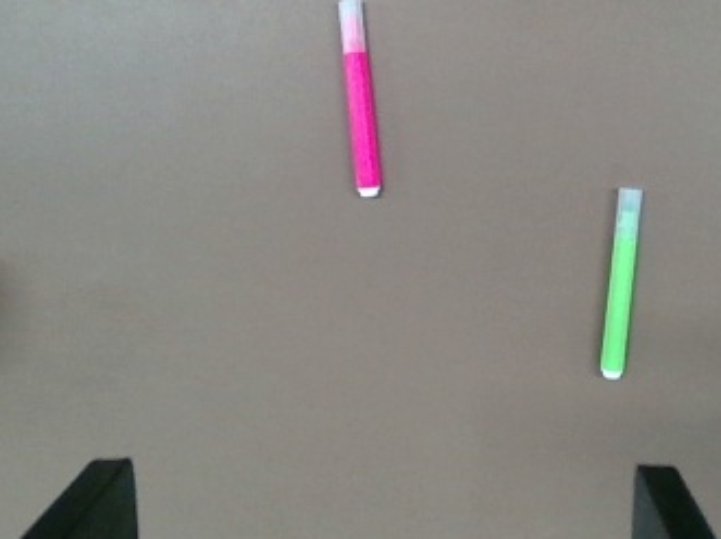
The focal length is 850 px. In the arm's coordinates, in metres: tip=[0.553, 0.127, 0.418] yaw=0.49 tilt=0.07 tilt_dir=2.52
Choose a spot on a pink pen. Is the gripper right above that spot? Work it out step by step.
Pink pen: pixel (350, 9)
Spot straight below the gripper: (449, 232)
Error right in the picture ≈ -0.064 m
Error up in the picture ≈ 0.152 m
Picture right, in the arm's axes = (cos(yaw), sin(yaw)) = (cos(0.49), sin(0.49)) = (0.882, 0.471)
Picture up, in the arm's axes = (-sin(yaw), cos(yaw)) = (-0.471, 0.882)
Move = error right * picture right + error up * picture up = -0.064 * (0.882, 0.471) + 0.152 * (-0.471, 0.882) = (-0.128, 0.104) m
Target = tip + move = (0.553, 0.127) + (-0.128, 0.104) = (0.425, 0.231) m
Distance to move = sqrt((-0.128)^2 + 0.104^2) = 0.165 m
Lined up (within 0.02 m)? 0.165 >= 0.02, so no
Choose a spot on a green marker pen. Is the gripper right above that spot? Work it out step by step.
Green marker pen: pixel (628, 201)
Spot straight below the gripper: (449, 232)
Error right in the picture ≈ 0.122 m
Error up in the picture ≈ 0.021 m
Picture right, in the arm's axes = (cos(yaw), sin(yaw)) = (cos(0.49), sin(0.49)) = (0.882, 0.471)
Picture up, in the arm's axes = (-sin(yaw), cos(yaw)) = (-0.471, 0.882)
Move = error right * picture right + error up * picture up = 0.122 * (0.882, 0.471) + 0.021 * (-0.471, 0.882) = (0.098, 0.076) m
Target = tip + move = (0.553, 0.127) + (0.098, 0.076) = (0.651, 0.203) m
Distance to move = sqrt(0.098^2 + 0.076^2) = 0.124 m
Lined up (within 0.02 m)? 0.124 >= 0.02, so no
